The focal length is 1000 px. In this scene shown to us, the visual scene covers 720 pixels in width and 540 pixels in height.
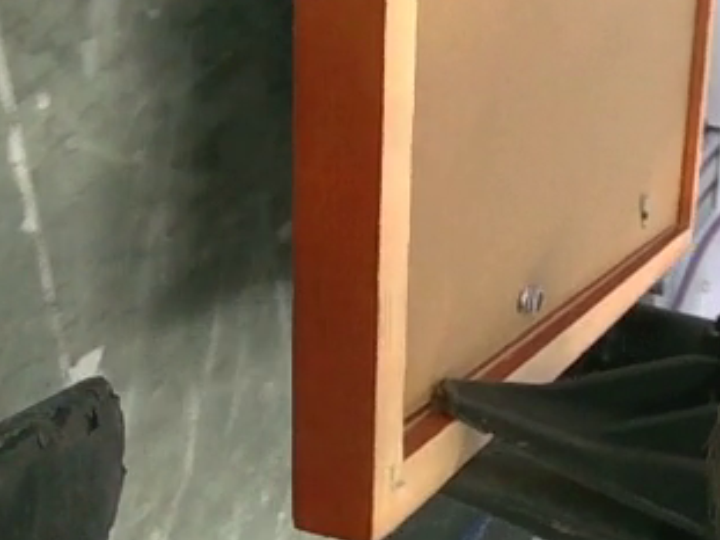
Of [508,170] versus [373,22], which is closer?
[373,22]

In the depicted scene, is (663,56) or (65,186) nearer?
(65,186)

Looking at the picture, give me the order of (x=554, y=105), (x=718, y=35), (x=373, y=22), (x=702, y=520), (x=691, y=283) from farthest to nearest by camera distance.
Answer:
(x=691, y=283) > (x=718, y=35) > (x=554, y=105) > (x=702, y=520) > (x=373, y=22)

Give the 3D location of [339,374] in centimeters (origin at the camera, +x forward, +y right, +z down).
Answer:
(20.0, -0.4, 2.1)

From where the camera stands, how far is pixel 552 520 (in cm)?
23.1

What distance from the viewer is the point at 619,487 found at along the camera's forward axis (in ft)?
0.729

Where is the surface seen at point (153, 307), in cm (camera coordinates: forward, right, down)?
(25.4, -5.0, 0.9)

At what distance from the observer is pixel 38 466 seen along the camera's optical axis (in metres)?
0.121

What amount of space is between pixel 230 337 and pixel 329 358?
8.9 centimetres

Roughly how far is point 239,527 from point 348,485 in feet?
0.377

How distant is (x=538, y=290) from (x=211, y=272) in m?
0.107

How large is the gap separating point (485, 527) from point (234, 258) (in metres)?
0.255

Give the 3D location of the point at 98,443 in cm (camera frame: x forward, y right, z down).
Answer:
(14.1, -3.6, 2.4)

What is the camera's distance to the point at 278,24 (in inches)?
10.77

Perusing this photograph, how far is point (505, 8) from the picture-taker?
275 millimetres

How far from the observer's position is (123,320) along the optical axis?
246mm

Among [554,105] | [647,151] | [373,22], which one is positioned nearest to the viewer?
[373,22]

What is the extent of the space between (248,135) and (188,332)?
55 millimetres

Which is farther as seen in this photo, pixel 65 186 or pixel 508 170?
pixel 508 170

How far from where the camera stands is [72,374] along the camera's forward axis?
0.771ft

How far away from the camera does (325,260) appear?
19.6cm

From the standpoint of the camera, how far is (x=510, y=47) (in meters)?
0.280

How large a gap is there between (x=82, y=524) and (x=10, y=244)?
0.094 metres
